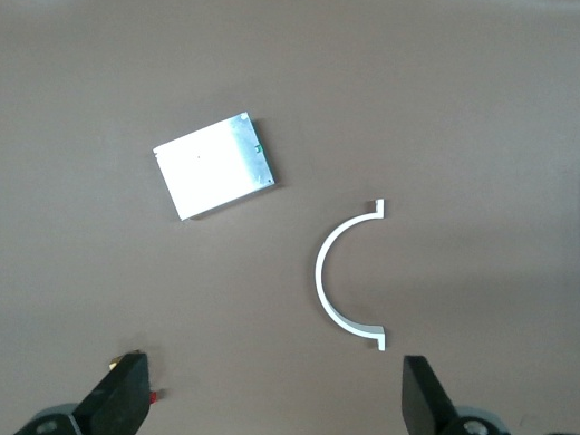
Guess how far the spot at (7, 342) is from the lens. Report lengths in mm. Number only. -> 612
Estimate the distance between the camera and the spot at (535, 20). Report lengths in mm. Number only. -> 569
How far is the spot at (524, 89) from where the picture was taken? Report lengths in mm. Number only. -> 572
At what distance from the camera does the spot at (287, 108) appear? Report lengths in mm. Number only. -> 586
How far into the scene is the spot at (64, 66), counting from the camera? Report lengths in mm. Number only. -> 597
What's the distance from my viewpoint to the spot at (170, 274)? Report lengths in mm. Number only. -> 600
How far is the spot at (170, 274) to the spot at (64, 66)? Report lengths in mm. Number only. -> 321
What's the 3D distance the spot at (287, 108) to the spot at (7, 342)? Report lengths in mm. Number only. -> 509
